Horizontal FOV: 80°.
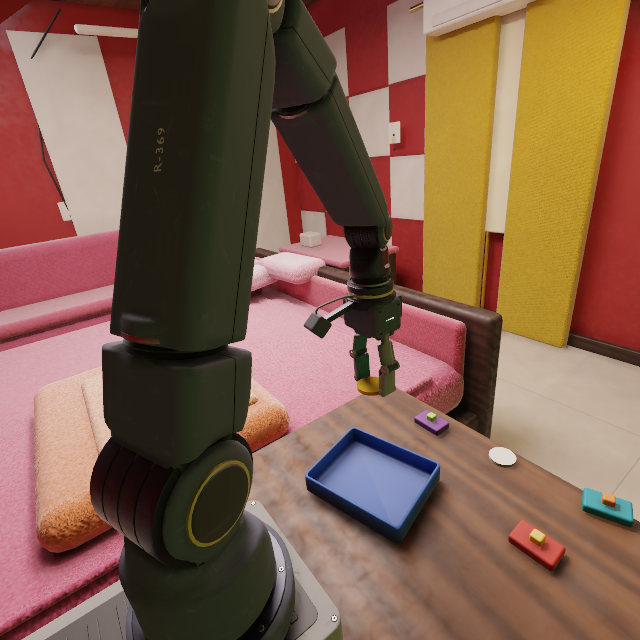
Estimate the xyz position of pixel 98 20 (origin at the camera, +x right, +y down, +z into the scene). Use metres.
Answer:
(-1.840, -2.488, 3.148)

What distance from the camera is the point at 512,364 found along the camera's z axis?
2.39m

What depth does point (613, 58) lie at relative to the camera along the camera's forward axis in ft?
6.10

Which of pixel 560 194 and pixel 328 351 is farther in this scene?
pixel 560 194

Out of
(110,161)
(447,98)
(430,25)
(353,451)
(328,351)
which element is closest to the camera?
(353,451)

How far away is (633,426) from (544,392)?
1.319 feet

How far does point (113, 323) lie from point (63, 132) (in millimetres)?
3925

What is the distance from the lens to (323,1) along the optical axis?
11.296 ft

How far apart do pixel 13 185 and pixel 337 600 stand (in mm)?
3943

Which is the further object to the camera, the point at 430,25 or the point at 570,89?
the point at 430,25

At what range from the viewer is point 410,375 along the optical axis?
4.973 feet

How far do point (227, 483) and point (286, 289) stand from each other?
2.37 m

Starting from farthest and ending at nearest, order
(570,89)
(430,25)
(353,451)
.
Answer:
1. (430,25)
2. (570,89)
3. (353,451)

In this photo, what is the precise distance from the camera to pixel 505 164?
2.48 metres

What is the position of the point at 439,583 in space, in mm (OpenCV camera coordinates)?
(156, 344, 495)

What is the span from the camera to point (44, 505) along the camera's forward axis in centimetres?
94.6

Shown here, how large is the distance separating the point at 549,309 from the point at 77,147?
3954 millimetres

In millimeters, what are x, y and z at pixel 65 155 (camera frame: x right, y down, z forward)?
(-2180, -1409, 3246)

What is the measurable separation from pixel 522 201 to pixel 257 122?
262.8 cm

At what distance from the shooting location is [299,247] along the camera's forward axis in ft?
11.64

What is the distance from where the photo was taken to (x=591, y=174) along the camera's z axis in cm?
207.3

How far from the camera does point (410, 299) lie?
5.709 ft

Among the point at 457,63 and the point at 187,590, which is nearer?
the point at 187,590
